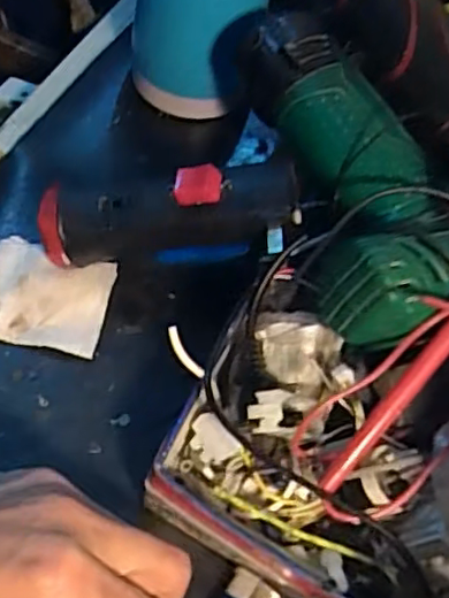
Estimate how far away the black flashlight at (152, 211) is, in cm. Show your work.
Opposite edges: (38, 231), (300, 193)
Actual size ~ 13.4 cm
Apparent size = sqrt((300 - 38)**2 + (231 - 193)**2) = 265 px
Focal length ~ 700 px
Depth = focal length * actual size / apparent size = 700 * 13.4 / 265 = 35.4 cm
